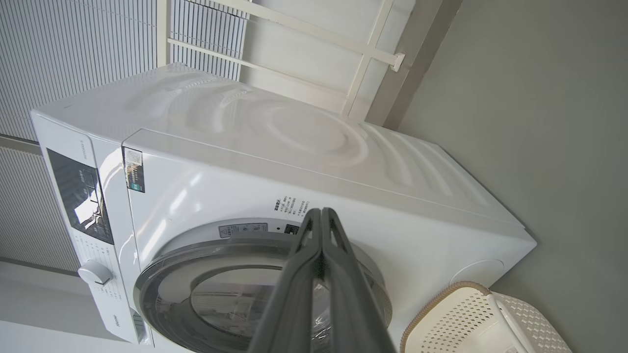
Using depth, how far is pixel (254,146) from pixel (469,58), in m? 0.807 m
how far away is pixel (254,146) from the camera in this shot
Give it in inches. 14.9 in
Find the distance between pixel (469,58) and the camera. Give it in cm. 76.3 cm
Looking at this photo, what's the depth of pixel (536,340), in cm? 29.5 cm
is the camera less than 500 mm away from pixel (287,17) No
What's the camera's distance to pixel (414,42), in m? 1.010 m
